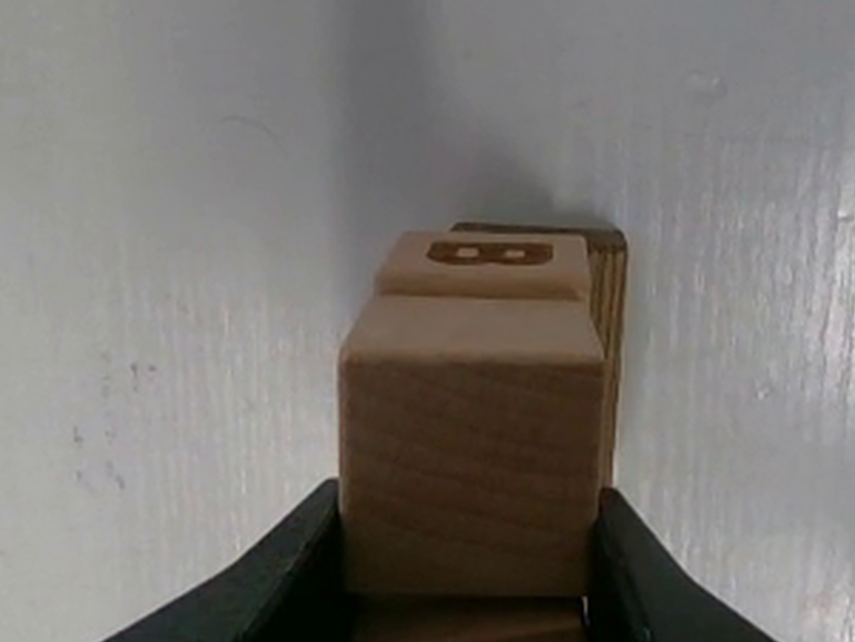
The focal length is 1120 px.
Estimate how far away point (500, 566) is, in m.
0.129
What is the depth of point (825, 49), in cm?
18.2
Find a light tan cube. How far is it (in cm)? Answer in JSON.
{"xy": [468, 395], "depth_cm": 12.3}
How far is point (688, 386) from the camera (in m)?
0.202
